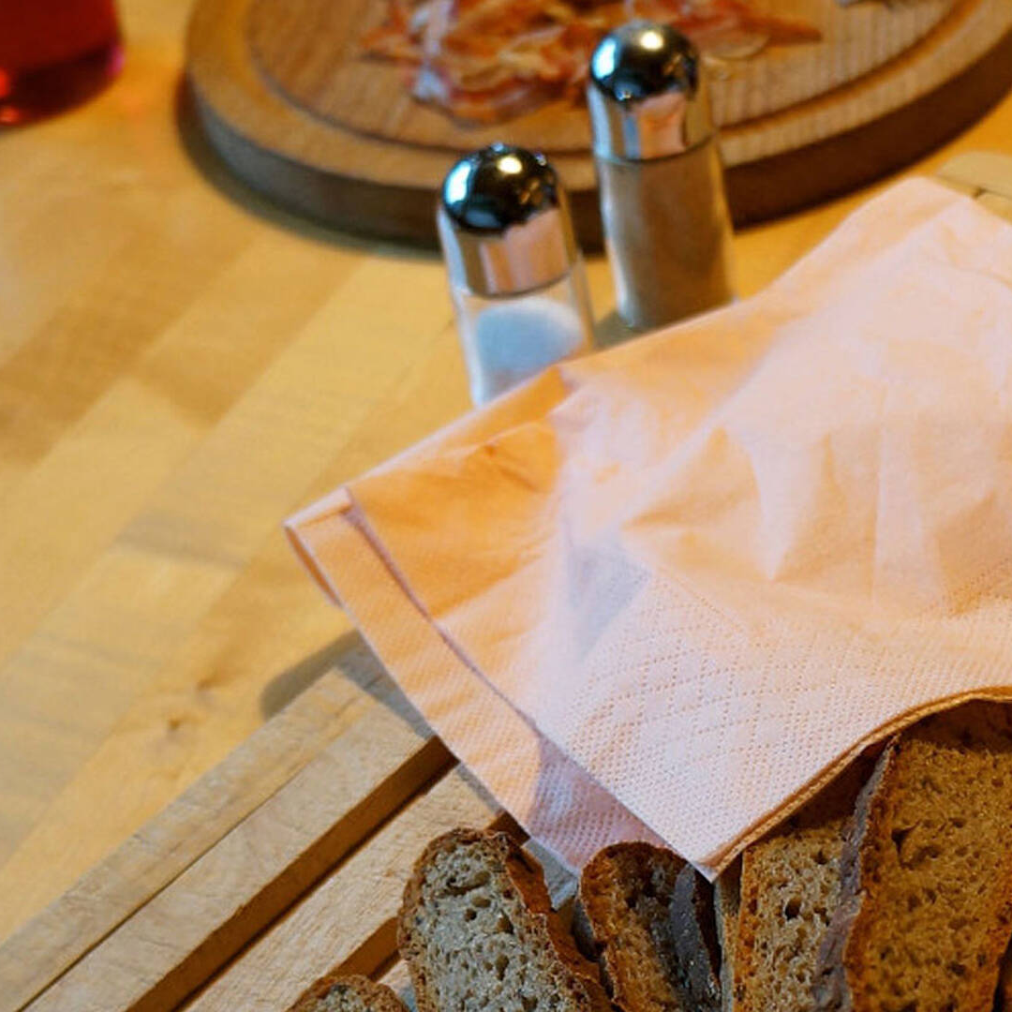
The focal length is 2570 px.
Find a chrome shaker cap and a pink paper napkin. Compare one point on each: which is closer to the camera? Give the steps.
Chrome shaker cap: at (504, 222), depth ~ 55.0 cm
Pink paper napkin: at (815, 541), depth ~ 48.9 cm
Compare the depths: 48.9 < 55.0
Closer to the camera: pink paper napkin
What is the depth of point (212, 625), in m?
0.566
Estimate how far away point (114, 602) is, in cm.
57.4
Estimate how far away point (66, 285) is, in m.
0.675
